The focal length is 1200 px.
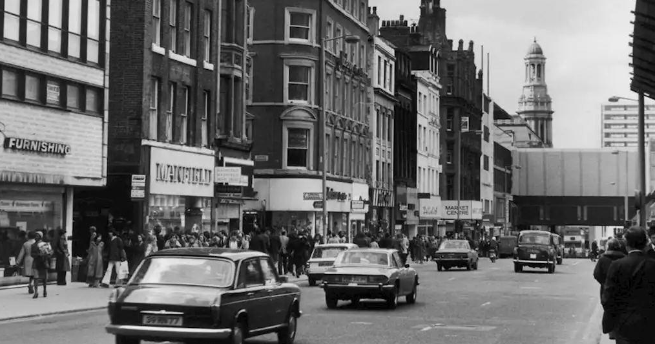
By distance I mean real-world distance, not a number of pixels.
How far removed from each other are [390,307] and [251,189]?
26225mm

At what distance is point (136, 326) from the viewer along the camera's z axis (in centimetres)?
1548

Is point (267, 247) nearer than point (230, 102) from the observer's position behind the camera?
Yes

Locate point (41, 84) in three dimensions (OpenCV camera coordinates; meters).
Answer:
(-8.21, -2.51, 34.34)

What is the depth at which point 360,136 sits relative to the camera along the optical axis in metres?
74.1

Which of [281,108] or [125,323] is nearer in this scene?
[125,323]

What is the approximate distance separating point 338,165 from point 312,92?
254 inches

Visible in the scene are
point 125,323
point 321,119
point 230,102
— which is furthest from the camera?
point 321,119

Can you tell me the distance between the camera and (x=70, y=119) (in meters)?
35.9

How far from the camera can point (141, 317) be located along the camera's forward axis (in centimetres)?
1547

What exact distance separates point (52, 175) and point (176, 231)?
5.52 meters

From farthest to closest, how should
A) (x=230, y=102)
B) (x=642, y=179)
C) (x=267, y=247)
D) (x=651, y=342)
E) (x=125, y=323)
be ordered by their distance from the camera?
(x=230, y=102), (x=267, y=247), (x=642, y=179), (x=125, y=323), (x=651, y=342)

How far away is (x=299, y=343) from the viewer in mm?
18670

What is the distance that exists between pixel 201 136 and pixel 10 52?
1470 centimetres

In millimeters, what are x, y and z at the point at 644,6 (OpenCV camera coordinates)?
(7662, -3999, 28879)

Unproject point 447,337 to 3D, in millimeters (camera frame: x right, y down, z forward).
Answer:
(2041, 2808, 20309)

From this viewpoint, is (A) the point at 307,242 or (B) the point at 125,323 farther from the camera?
(A) the point at 307,242

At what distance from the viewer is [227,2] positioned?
49971 millimetres

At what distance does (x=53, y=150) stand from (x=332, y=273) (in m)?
11.4

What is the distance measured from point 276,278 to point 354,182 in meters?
54.2

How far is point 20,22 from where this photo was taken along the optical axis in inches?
1301

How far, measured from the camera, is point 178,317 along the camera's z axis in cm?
1541

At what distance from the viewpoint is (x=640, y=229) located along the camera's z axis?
35.7 ft
